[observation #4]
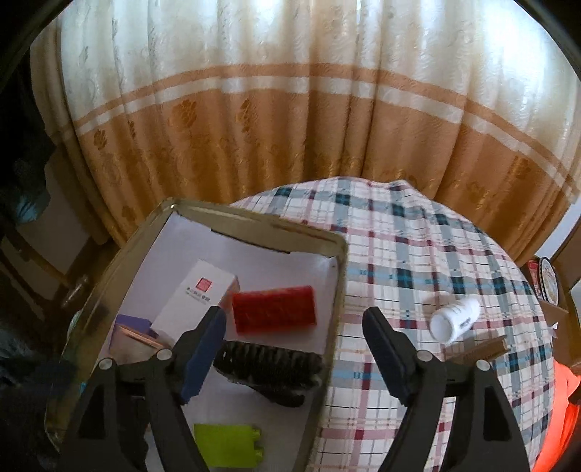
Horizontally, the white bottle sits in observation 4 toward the right.
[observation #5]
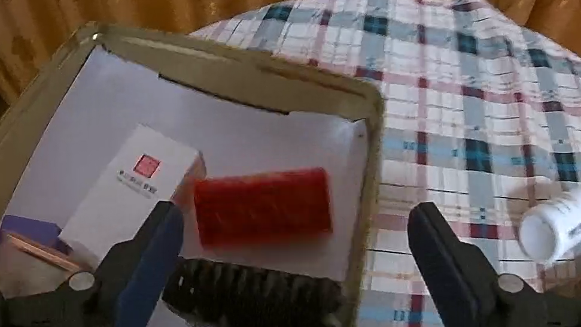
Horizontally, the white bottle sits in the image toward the right.
